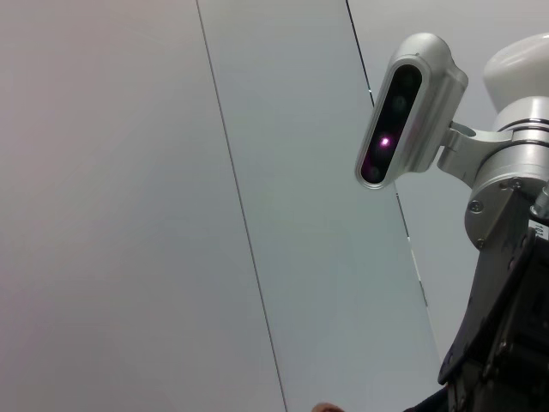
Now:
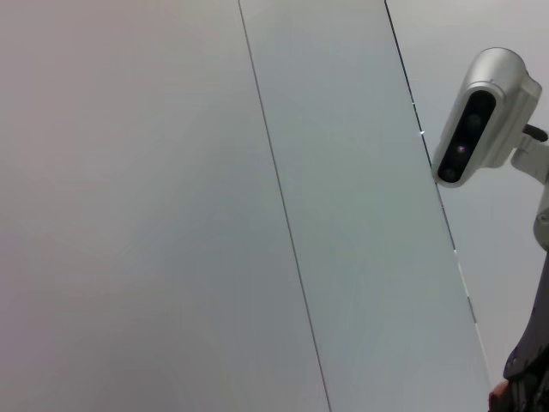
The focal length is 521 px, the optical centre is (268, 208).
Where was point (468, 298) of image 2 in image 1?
[420, 282]
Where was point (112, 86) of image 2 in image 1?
[50, 68]
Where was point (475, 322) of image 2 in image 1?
[427, 306]
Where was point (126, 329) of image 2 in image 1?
[65, 323]
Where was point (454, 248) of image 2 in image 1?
[406, 236]
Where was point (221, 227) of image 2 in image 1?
[169, 217]
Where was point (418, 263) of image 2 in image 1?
[370, 252]
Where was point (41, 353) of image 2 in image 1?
out of view
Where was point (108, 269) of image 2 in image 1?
[45, 261]
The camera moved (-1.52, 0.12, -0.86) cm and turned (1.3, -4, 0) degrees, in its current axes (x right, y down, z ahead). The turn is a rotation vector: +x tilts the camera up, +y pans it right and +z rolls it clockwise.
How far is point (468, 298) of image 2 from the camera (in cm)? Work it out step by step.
In image 1: (420, 282)
Lens distortion: small
With the camera's turn undone = (420, 282) rotated by (-1.3, 4, 0) degrees = (461, 296)
Parallax in x = 461 - 468 = -7 px, too small to triangulate
Estimated depth ≈ 92.7 cm
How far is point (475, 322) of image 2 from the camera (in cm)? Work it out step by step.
In image 1: (427, 306)
Lens distortion: small
With the camera's turn undone = (427, 306) rotated by (-1.3, 4, 0) degrees = (469, 321)
Parallax in x = 469 - 475 = -6 px, too small to triangulate
Estimated depth ≈ 92.1 cm
